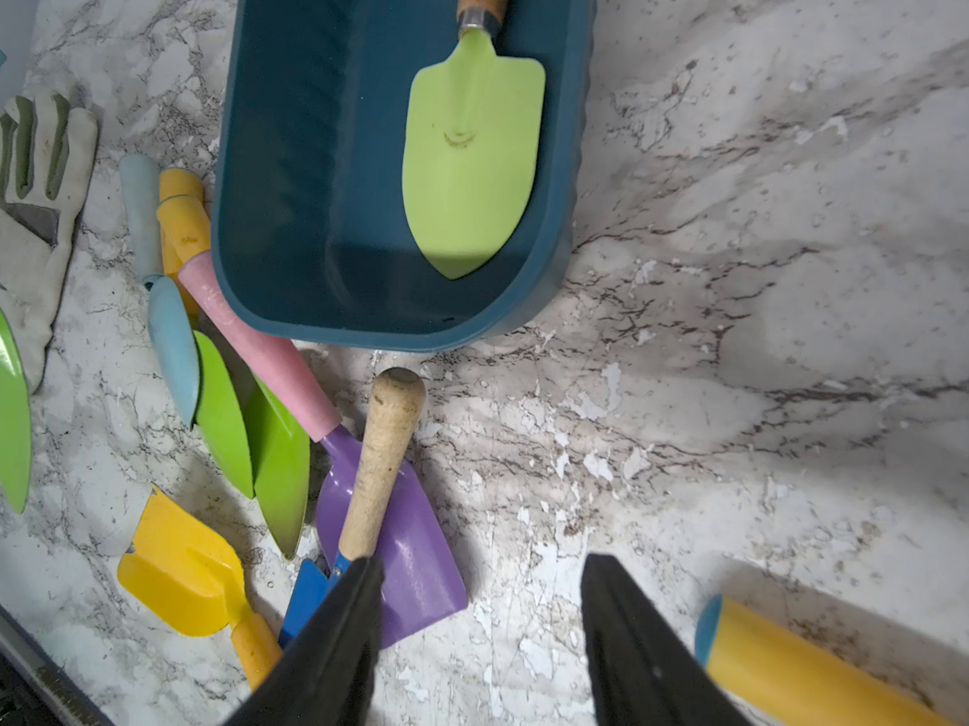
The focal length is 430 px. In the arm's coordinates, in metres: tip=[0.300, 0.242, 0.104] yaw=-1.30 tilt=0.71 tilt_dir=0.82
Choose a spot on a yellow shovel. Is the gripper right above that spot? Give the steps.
Yellow shovel: pixel (182, 571)
Spot straight below the gripper: (567, 497)
Offset right in the image: about -0.244 m
Offset up in the image: about -0.064 m
Image right, in the arm's axes = (cos(yaw), sin(yaw)) = (cos(-1.30), sin(-1.30)) = (0.267, -0.964)
Image up, in the arm's axes = (-sin(yaw), cos(yaw)) = (0.964, 0.267)
Move = offset right * image right + offset up * image up = -0.244 * (0.267, -0.964) + (-0.064) * (0.964, 0.267) = (-0.127, 0.218) m
Target = tip + move = (0.300, 0.242) + (-0.127, 0.218) = (0.173, 0.460) m
Distance to move = sqrt((-0.127)^2 + 0.218^2) = 0.252 m
Lined up (within 0.02 m)? 0.252 >= 0.02, so no
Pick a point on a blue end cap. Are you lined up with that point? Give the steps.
Blue end cap: pixel (707, 626)
Spot straight below the gripper: (567, 497)
Offset right in the image: about 0.050 m
Offset up in the image: about -0.033 m
Image right, in the arm's axes = (cos(yaw), sin(yaw)) = (cos(-1.30), sin(-1.30)) = (0.267, -0.964)
Image up, in the arm's axes = (-sin(yaw), cos(yaw)) = (0.964, 0.267)
Move = offset right * image right + offset up * image up = 0.050 * (0.267, -0.964) + (-0.033) * (0.964, 0.267) = (-0.018, -0.057) m
Target = tip + move = (0.300, 0.242) + (-0.018, -0.057) = (0.282, 0.185) m
Distance to move = sqrt((-0.018)^2 + (-0.057)^2) = 0.060 m
Lined up (within 0.02 m)? 0.060 >= 0.02, so no
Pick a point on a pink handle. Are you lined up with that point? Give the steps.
Pink handle: pixel (271, 356)
Spot straight below the gripper: (567, 497)
Offset right in the image: about -0.126 m
Offset up in the image: about 0.056 m
Image right, in the arm's axes = (cos(yaw), sin(yaw)) = (cos(-1.30), sin(-1.30)) = (0.267, -0.964)
Image up, in the arm's axes = (-sin(yaw), cos(yaw)) = (0.964, 0.267)
Move = offset right * image right + offset up * image up = -0.126 * (0.267, -0.964) + 0.056 * (0.964, 0.267) = (0.020, 0.136) m
Target = tip + move = (0.300, 0.242) + (0.020, 0.136) = (0.320, 0.378) m
Distance to move = sqrt(0.020^2 + 0.136^2) = 0.137 m
Lined up (within 0.02 m)? 0.137 >= 0.02, so no
